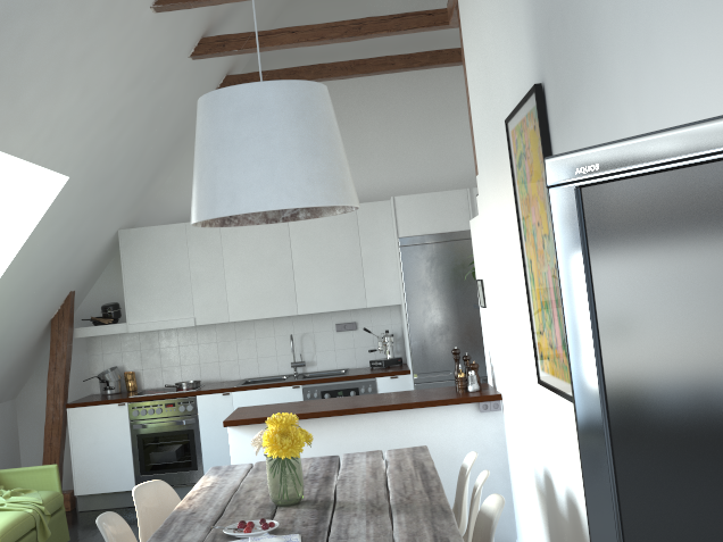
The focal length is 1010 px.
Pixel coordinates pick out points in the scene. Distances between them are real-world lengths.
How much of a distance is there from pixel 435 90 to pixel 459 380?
3687 mm

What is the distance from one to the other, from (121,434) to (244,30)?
3.57 m

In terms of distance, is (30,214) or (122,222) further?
(122,222)

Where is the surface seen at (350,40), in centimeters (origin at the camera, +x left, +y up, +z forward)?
(8, 173, 753)

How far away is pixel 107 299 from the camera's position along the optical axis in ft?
30.1

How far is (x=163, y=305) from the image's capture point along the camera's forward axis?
8723 millimetres

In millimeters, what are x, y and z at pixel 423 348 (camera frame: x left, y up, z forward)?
(-507, -635, 8391)

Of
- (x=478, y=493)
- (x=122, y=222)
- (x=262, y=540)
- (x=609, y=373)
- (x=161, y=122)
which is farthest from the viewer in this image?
(x=122, y=222)

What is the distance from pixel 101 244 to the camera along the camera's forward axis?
856 centimetres

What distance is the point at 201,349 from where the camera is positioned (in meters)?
9.18

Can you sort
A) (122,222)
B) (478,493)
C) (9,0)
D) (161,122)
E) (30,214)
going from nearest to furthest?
1. (478,493)
2. (9,0)
3. (30,214)
4. (161,122)
5. (122,222)

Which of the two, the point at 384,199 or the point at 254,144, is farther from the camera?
the point at 384,199

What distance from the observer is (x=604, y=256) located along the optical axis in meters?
0.91

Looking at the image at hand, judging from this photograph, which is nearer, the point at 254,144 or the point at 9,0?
the point at 254,144

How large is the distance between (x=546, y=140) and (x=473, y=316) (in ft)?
15.6

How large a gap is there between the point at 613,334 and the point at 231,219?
11.7 ft

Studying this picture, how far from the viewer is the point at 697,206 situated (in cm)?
83

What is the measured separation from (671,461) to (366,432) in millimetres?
5331

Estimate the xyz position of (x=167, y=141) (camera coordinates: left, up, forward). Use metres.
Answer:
(1.64, 1.10, 8.41)

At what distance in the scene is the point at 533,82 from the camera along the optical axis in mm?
3939

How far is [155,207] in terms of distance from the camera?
362 inches

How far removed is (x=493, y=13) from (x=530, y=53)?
33.9 inches

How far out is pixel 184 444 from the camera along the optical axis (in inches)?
331
